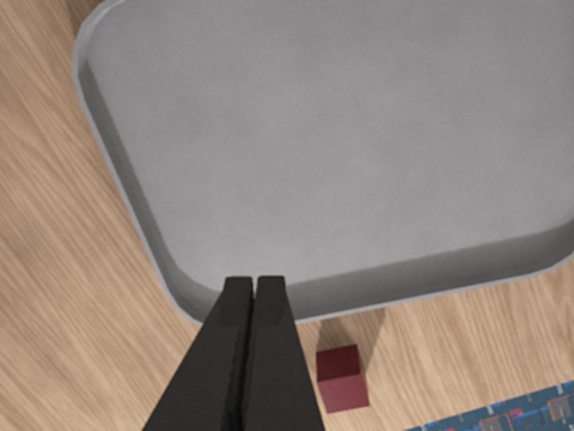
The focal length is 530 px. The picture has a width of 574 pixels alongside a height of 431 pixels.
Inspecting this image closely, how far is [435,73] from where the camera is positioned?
280mm

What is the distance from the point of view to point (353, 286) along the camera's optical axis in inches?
13.48

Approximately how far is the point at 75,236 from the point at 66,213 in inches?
0.64

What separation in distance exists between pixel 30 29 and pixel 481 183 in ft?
0.862

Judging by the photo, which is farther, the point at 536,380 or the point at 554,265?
the point at 536,380

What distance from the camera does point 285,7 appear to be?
0.268 metres

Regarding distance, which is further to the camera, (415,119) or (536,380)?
(536,380)

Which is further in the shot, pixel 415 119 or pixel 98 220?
pixel 98 220

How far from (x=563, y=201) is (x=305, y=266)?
0.527 feet

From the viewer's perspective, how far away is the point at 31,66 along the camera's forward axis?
0.290 metres

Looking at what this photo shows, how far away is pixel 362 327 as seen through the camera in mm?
361

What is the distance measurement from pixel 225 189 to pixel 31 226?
127 millimetres

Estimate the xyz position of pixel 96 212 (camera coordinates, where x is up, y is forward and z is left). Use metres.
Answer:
(0.002, 0.328, 0.117)

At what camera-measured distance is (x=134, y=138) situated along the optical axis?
0.303 metres

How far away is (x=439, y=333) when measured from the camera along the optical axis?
1.184ft

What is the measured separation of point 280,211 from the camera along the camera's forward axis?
12.60 inches

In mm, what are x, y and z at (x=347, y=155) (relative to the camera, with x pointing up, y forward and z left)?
(35, 302, -35)
